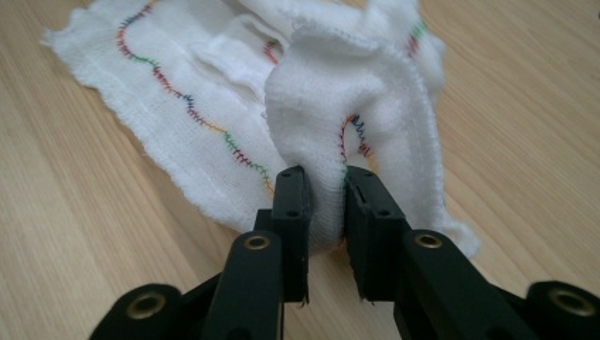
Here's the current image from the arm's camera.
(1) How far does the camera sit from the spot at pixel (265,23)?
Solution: The spot at pixel (265,23) sits about 18.4 centimeters away.
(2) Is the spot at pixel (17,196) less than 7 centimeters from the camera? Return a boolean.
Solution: false
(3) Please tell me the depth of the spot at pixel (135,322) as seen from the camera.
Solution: It's about 5.1 centimeters away.
